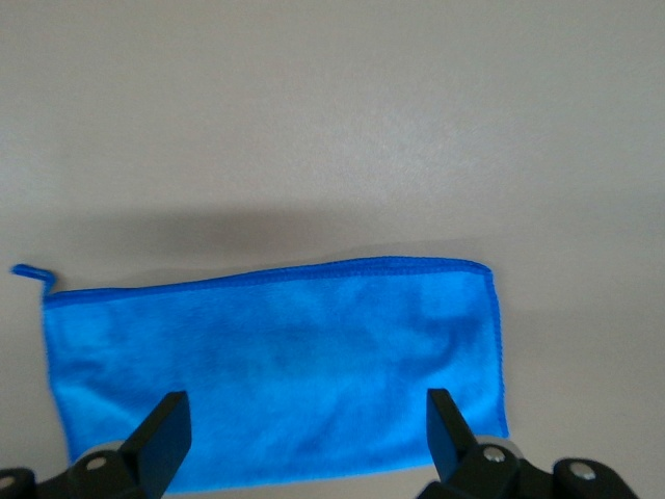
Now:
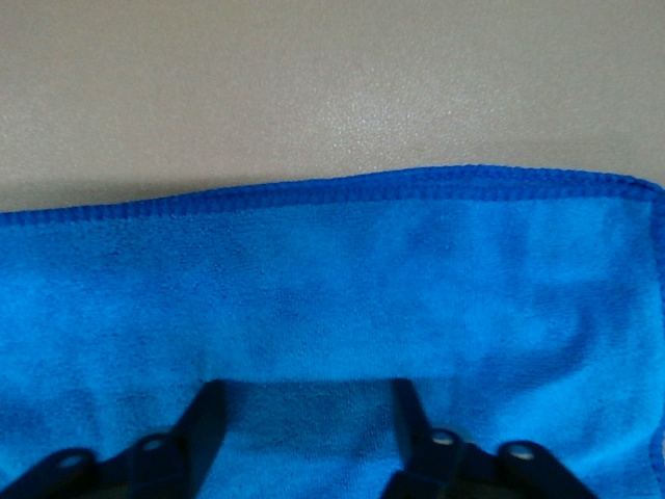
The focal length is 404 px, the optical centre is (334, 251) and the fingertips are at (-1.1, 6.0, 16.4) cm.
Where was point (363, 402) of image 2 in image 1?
[335, 386]
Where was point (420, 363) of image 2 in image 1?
[366, 363]
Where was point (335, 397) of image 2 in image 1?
[319, 384]
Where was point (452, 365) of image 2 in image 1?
[384, 364]
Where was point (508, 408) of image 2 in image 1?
[414, 387]
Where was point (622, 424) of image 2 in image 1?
[476, 394]
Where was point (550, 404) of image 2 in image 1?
[436, 384]
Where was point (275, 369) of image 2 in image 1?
[287, 368]
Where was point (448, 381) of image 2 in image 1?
[383, 373]
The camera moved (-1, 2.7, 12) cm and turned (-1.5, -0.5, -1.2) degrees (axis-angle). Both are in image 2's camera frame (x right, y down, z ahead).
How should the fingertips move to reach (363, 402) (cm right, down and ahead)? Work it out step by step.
In image 1: (335, 386)
Lens distortion: small
Without the rotation = (335, 386) rotated by (1.5, 0.5, 1.2) degrees = (336, 374)
Disparity in y = 374 - 402 = -28 px
Pixels from centre = 374 - 251 = 123 px
Depth = (focal length * move down - pixels from centre * move ahead) / disparity = (404 * 2.7 - 123 * 12) / (-28) = (1090.8 - 1476) / (-28) = -385.2 / (-28) = 13.8 cm
Right of the camera = (x - centre x) * depth / focal length = (363 - 334) * 13.8 / 404 = 1.0 cm
Down from the camera = (y - centre y) * depth / focal length = (402 - 251) * 13.8 / 404 = 5.2 cm
From the fingertips = (right, down, depth) - fingertips = (1.0, 5.2, 13.8) - (-1.1, 6.0, 16.4) = (2.1, -0.8, -2.6) cm
Between the fingers? maybe
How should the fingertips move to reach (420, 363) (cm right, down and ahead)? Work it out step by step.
In image 1: (366, 363)
Lens distortion: small
Without the rotation = (366, 363) rotated by (1.5, 0.5, 1.2) degrees = (367, 352)
Disparity in x = 367 - 420 = -53 px
Pixels from centre = 367 - 334 = 33 px
Depth = (focal length * move right - pixels from centre * move ahead) / disparity = (404 * (-1) - 33 * 12) / (-53) = (-404 - 396) / (-53) = -800 / (-53) = 15.1 cm
Right of the camera = (x - centre x) * depth / focal length = (420 - 334) * 15.1 / 404 = 3.2 cm
Down from the camera = (y - centre y) * depth / focal length = (363 - 251) * 15.1 / 404 = 4.2 cm
From the fingertips = (right, down, depth) - fingertips = (3.2, 4.2, 15.1) - (-1.1, 6.0, 16.4) = (4.3, -1.8, -1.3) cm
Between the fingers? no
